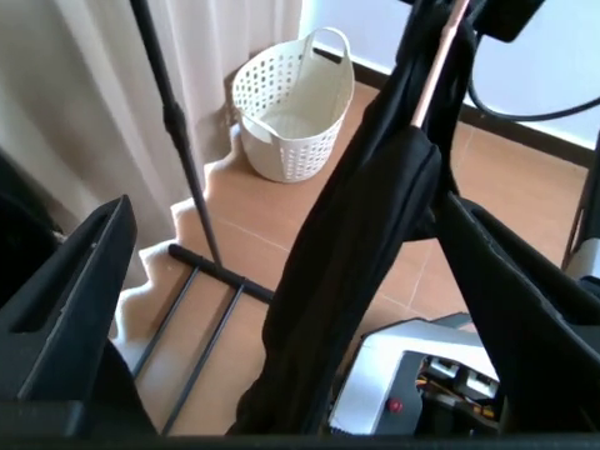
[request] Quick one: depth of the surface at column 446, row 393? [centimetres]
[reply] About 110.1cm.
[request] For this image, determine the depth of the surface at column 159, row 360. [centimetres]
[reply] About 118.4cm.
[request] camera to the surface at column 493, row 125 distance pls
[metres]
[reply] About 1.586m.
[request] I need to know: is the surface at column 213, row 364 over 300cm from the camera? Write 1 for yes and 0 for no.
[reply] 0
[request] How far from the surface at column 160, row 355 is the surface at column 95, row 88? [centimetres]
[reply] About 82.5cm.
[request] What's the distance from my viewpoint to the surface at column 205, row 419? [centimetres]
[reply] About 112.2cm.
